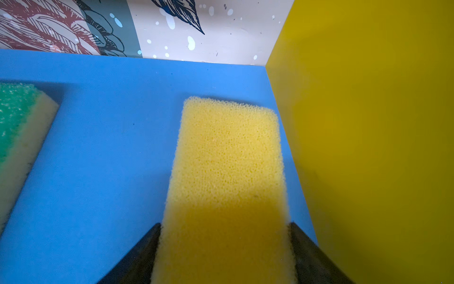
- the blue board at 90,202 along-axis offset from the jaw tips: 0.011 metres.
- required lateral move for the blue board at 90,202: Left.
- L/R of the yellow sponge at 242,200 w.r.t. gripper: Right.
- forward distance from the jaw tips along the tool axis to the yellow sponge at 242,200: 0.005 metres.
